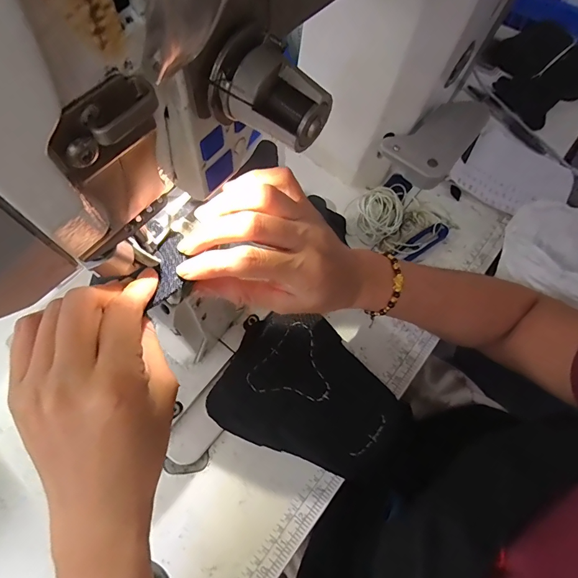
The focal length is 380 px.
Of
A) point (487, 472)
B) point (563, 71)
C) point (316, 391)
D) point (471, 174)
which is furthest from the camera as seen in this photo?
point (563, 71)

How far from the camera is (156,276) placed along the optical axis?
22.1 centimetres

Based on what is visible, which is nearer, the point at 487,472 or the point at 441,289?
the point at 487,472

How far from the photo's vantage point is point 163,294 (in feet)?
0.718

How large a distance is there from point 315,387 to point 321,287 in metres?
0.116

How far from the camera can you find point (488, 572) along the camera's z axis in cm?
20.1

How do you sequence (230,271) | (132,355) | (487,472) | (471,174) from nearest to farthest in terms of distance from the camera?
(132,355) → (230,271) → (487,472) → (471,174)

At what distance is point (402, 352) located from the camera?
1.287 feet

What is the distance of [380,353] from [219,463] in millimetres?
191

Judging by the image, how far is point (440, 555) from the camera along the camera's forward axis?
224mm

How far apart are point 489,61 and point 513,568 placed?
616 mm

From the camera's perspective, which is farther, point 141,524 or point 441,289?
point 441,289

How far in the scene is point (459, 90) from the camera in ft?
1.765

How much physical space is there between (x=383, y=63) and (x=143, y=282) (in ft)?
0.889

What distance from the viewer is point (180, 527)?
0.334 m

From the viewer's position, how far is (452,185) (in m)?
0.454

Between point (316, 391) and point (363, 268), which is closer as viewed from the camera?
point (363, 268)

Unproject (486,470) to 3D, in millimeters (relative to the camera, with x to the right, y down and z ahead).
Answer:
(137, 126, 263)

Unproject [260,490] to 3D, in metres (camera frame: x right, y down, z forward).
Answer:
(-0.026, 0.184, 0.344)

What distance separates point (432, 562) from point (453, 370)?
393 millimetres

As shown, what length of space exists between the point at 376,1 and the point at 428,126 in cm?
13.1

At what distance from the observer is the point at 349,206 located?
0.453 meters

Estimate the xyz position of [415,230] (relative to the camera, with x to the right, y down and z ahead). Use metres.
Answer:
(0.151, -0.069, 0.451)
